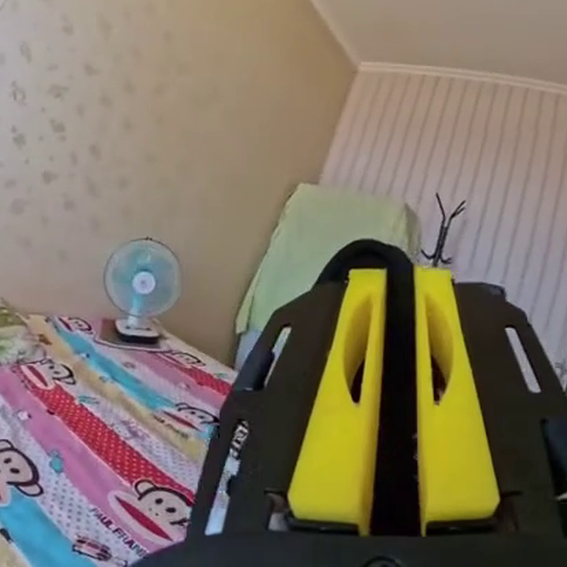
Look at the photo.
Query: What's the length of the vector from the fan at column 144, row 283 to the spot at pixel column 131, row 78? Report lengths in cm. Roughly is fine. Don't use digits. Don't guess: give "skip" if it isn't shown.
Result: ninety-nine centimetres
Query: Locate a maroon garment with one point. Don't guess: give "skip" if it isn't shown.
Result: skip
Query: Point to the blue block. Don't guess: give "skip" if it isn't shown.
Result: skip
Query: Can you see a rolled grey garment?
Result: no
